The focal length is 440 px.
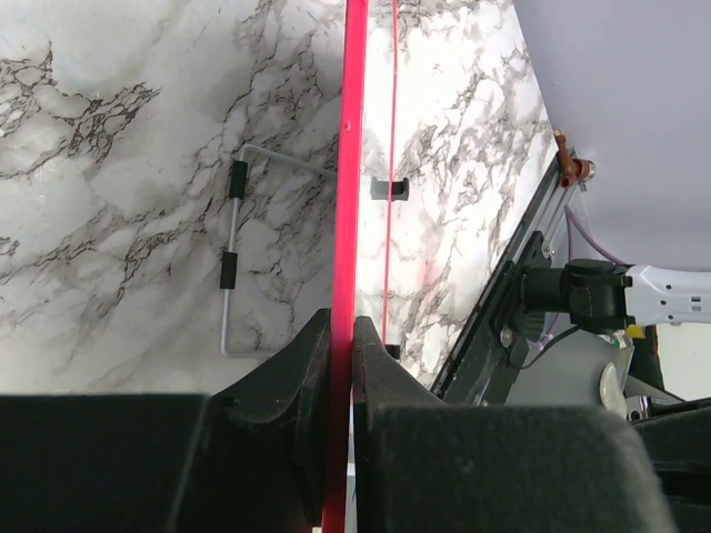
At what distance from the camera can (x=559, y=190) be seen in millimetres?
740

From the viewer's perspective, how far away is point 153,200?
0.272 m

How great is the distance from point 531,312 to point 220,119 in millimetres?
507

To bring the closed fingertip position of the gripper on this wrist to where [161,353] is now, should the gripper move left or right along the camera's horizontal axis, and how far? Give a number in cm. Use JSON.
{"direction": "left", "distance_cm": 11.9}

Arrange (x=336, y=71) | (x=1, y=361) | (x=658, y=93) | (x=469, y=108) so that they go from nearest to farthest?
(x=1, y=361) → (x=336, y=71) → (x=469, y=108) → (x=658, y=93)

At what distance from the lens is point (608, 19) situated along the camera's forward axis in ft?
1.982

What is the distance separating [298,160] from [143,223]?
5.21 inches

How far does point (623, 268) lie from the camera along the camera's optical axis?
1.675 feet

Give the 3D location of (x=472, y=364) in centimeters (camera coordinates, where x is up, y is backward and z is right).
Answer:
(-11.5, -53.9, 14.2)

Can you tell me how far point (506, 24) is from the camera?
611 millimetres

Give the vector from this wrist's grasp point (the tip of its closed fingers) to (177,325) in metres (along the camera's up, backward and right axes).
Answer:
(-0.017, -0.134, -0.112)

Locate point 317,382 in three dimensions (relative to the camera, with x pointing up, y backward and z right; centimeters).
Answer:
(-2.3, -8.9, -0.8)

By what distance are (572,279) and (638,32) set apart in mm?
366

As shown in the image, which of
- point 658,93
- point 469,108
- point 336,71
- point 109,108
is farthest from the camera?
point 658,93

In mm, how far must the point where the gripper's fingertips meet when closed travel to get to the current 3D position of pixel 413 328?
318

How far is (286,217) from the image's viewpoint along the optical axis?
0.344 metres

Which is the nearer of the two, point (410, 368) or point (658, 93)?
point (410, 368)

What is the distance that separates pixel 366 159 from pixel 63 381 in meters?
0.292

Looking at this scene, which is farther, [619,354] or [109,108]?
[619,354]

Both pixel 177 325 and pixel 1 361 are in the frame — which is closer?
pixel 1 361

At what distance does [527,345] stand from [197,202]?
52.2 centimetres

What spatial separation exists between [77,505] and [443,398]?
497mm

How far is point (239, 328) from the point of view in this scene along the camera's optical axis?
314 mm

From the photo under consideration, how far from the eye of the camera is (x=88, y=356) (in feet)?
0.809

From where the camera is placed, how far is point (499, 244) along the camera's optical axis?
59.3cm

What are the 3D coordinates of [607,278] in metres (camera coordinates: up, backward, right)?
(-0.007, -0.510, 0.294)

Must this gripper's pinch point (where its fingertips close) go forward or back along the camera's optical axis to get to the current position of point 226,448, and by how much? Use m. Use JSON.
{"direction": "back", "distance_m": 0.115}
